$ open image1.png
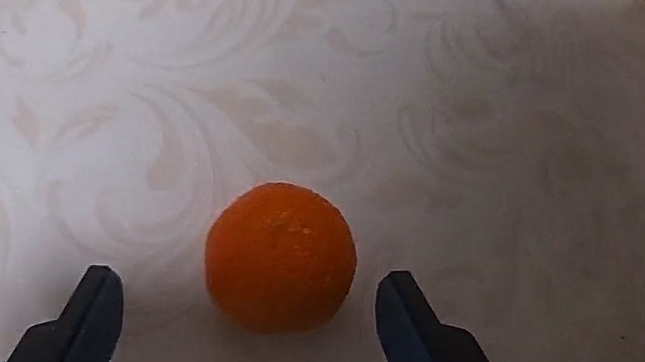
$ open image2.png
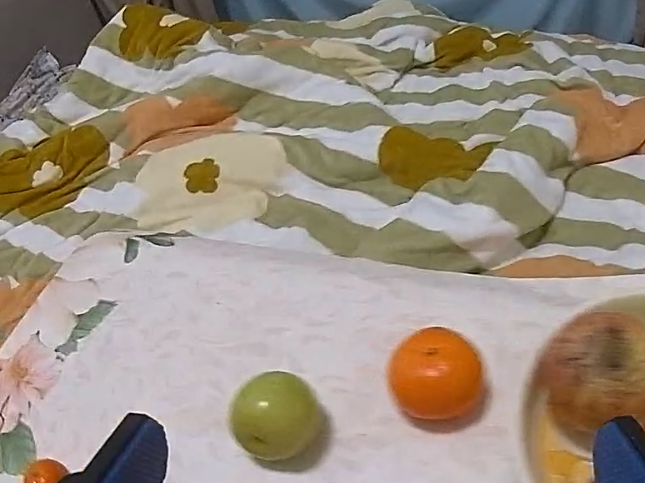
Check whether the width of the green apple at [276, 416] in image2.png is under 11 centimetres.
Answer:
Yes.
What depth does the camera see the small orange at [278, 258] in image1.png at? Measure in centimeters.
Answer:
Along the camera's viewing axis, the small orange at [278, 258] in image1.png is 11.0 centimetres out.
